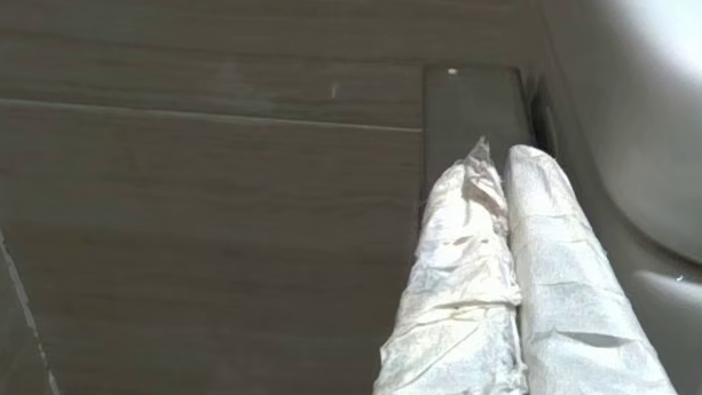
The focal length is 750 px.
> As seen in the photo, which lies farther from the camera: the spot at (141, 279) or the spot at (58, 9)? Answer in a sentence.
The spot at (141, 279) is more distant.
> please estimate depth for the spot at (45, 4)
Tell me briefly.
0.425 m, roughly.
> what depth is the spot at (359, 126) at
Answer in a sentence.
The depth is 0.457 m.
> From this vantage point, how far off is the spot at (334, 230)? Tell me briefly.
0.497 m or so.
> For this image, determine the depth of the spot at (302, 241). Tell me briefly.
Maybe 0.502 m.
